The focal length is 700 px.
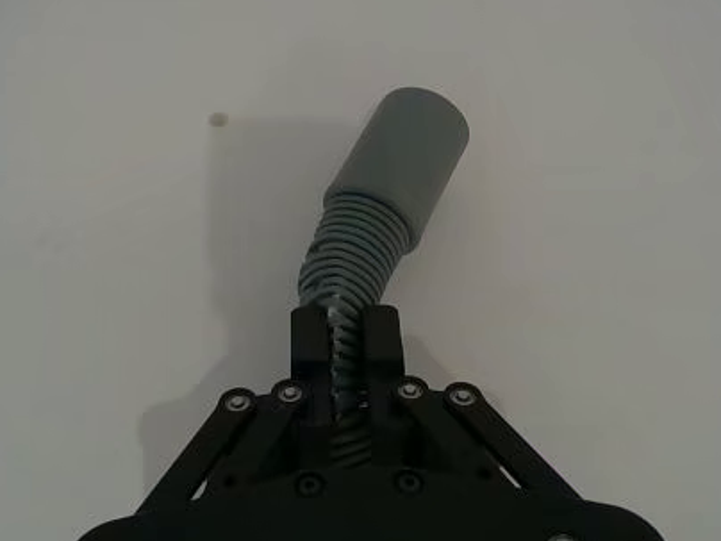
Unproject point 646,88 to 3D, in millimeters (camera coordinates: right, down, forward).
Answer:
(90, -58, 224)

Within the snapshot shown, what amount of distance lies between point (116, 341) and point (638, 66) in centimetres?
18.1

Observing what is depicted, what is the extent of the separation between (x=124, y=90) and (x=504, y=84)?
12.1cm

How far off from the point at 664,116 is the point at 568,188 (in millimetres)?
42

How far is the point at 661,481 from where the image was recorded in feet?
0.582

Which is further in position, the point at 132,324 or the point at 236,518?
the point at 132,324

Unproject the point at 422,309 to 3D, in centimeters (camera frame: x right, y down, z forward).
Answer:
(1.6, 1.1, 19.3)

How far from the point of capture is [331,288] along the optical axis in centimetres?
17.3

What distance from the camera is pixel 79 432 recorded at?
175 mm

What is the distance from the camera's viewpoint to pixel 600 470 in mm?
179

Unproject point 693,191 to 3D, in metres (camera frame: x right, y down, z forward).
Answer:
(0.097, -0.023, 0.210)

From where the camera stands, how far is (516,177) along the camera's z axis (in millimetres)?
209

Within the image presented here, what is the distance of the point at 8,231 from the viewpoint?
0.196m

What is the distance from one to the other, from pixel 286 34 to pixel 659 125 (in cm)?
12.2

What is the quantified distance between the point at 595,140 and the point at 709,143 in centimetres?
3.5

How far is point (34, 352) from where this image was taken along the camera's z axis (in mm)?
182

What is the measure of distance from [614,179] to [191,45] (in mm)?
140

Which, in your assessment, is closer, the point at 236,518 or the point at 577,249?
the point at 236,518

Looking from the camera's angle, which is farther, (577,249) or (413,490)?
(577,249)

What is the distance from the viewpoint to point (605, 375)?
0.187 metres

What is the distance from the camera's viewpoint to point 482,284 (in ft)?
0.642
